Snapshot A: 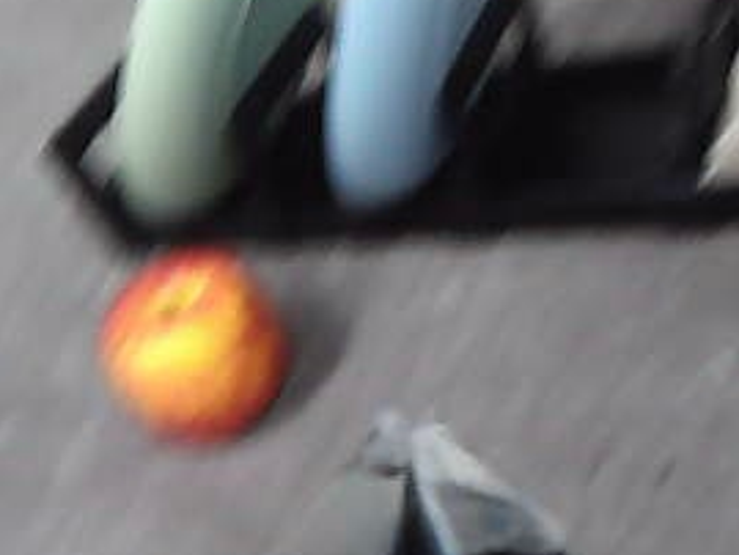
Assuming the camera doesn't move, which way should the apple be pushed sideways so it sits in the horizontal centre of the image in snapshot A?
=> Right.
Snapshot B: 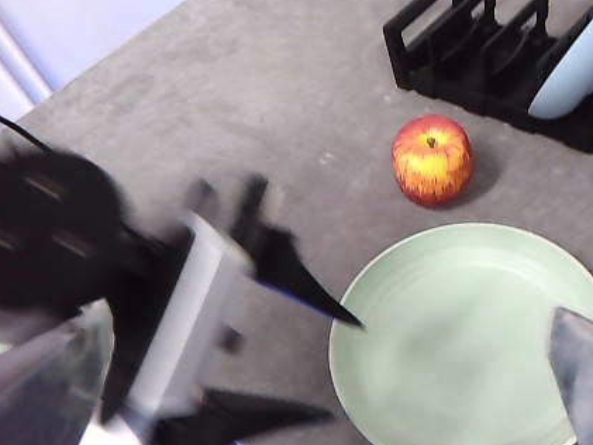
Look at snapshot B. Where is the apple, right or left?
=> Right.
